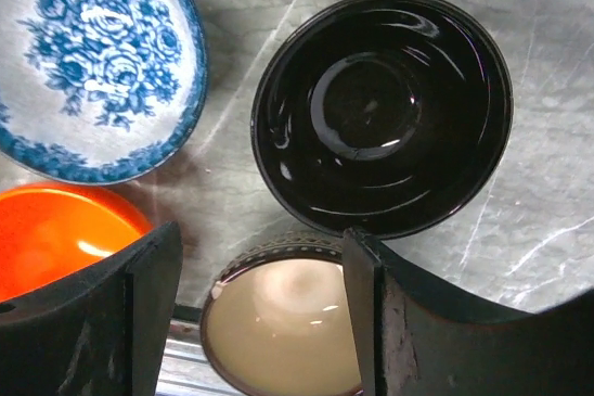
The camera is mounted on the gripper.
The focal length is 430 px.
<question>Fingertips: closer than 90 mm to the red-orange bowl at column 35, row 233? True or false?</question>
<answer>false</answer>
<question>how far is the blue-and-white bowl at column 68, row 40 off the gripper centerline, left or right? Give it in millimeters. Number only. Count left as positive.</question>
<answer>106</answer>
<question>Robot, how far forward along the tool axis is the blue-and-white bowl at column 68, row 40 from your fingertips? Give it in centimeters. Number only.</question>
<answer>11.4</answer>
